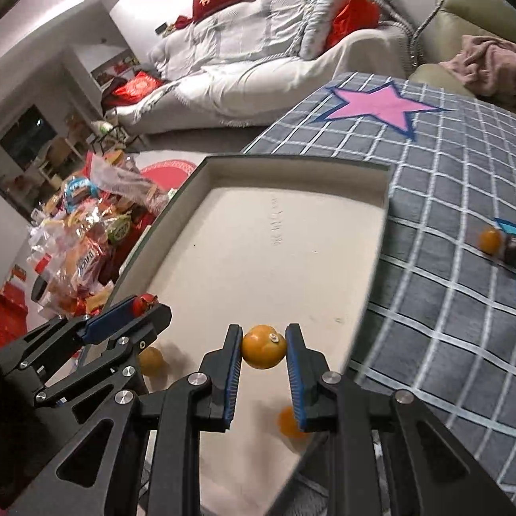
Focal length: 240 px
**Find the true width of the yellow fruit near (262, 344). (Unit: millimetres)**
approximately 19 mm

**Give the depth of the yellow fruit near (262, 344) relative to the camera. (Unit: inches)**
approximately 4.1 in

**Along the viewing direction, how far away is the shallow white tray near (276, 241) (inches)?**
approximately 8.3 in

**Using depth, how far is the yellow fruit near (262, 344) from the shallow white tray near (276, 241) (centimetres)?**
approximately 12.3 cm

